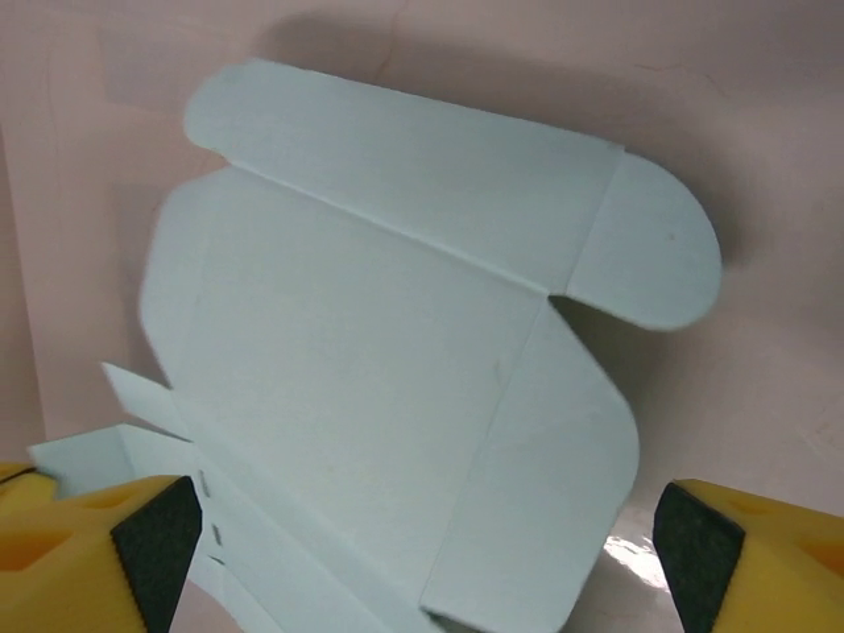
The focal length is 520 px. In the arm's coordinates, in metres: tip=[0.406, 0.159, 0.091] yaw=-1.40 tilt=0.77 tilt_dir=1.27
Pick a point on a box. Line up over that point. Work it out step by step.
Box: at (356, 356)
Going straight down, the gripper lands at: (549, 431)
Error right in the picture ≈ -0.065 m
Error up in the picture ≈ 0.010 m
Picture right, in the arm's axes = (cos(yaw), sin(yaw)) = (cos(-1.40), sin(-1.40)) = (0.170, -0.985)
Picture up, in the arm's axes = (-sin(yaw), cos(yaw)) = (0.985, 0.170)
Move = error right × picture right + error up × picture up = -0.065 × (0.170, -0.985) + 0.010 × (0.985, 0.170) = (-0.001, 0.066) m
New position = tip + move = (0.406, 0.159) + (-0.001, 0.066) = (0.405, 0.225) m
Distance to move = √((-0.001)² + 0.066²) = 0.066 m
Already lined up (within 0.02 m)? 0.066 ≥ 0.02, so no
